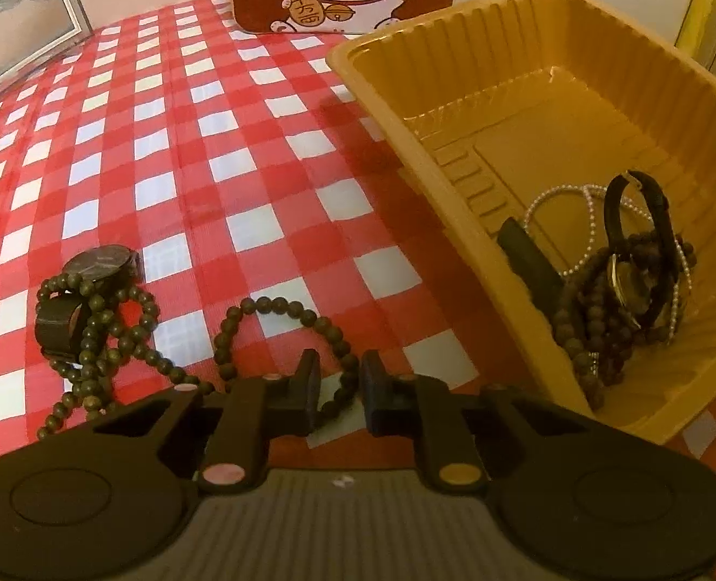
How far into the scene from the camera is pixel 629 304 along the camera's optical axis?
164 millimetres

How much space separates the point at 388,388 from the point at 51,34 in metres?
0.549

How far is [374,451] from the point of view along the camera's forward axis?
0.149m

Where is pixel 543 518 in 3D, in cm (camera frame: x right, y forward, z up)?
(2.8, 4.8, -3.4)

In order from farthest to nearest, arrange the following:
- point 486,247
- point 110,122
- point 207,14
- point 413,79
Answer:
1. point 207,14
2. point 110,122
3. point 413,79
4. point 486,247

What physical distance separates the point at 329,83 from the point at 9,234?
269 mm

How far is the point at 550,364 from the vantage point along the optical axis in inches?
4.56

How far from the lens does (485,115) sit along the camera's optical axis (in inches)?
9.72

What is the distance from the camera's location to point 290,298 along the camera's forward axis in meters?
0.187

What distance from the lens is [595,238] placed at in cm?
19.1

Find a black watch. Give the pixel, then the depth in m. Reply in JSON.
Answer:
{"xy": [101, 262], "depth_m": 0.175}

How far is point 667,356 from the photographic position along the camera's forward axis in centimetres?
14.7

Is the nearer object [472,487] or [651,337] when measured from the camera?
[472,487]

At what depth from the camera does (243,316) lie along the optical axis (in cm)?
18.0

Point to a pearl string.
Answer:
(590, 256)

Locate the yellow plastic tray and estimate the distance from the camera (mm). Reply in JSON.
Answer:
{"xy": [488, 96], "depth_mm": 253}

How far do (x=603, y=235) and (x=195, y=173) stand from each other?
0.243 meters

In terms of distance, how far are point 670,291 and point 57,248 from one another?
0.334 metres

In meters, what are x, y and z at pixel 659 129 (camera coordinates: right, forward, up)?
(0.204, 0.197, 0.102)

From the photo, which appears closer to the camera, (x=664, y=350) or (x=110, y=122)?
(x=664, y=350)

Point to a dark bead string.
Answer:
[280, 304]
